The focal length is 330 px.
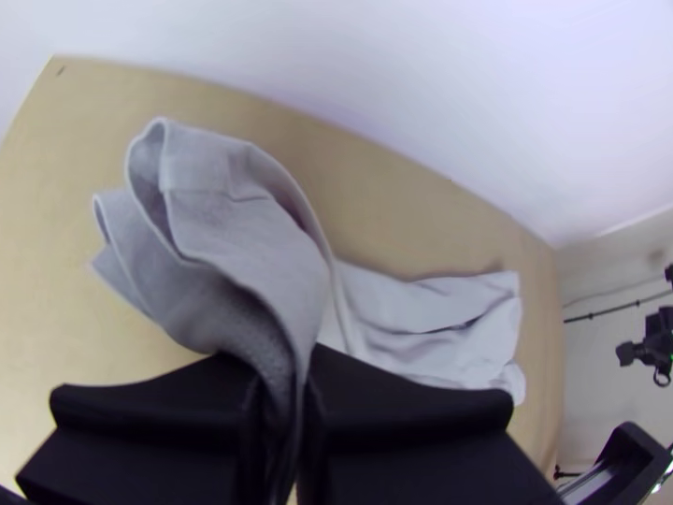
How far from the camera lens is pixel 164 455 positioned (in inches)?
1.30

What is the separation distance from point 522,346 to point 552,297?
1.015 feet

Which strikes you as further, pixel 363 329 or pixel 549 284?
pixel 549 284

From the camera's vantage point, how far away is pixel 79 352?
0.172 m

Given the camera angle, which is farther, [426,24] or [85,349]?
[426,24]

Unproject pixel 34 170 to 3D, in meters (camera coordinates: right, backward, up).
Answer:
(-0.247, -0.174, 0.072)

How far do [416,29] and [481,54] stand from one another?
0.286 feet

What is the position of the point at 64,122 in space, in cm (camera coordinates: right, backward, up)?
(-24.0, -19.7, 12.4)

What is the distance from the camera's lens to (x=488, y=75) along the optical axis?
318mm

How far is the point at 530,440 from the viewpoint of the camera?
543 millimetres

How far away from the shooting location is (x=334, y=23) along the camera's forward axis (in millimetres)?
257

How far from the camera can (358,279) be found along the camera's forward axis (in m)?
0.337

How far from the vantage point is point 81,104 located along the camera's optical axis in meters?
0.210

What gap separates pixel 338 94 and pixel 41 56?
0.362m

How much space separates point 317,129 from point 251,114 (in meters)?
0.084

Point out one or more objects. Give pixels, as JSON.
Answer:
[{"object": "t-shirt", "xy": [227, 215]}]

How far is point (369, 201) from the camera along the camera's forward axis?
0.387 metres

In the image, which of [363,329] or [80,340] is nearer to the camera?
[80,340]
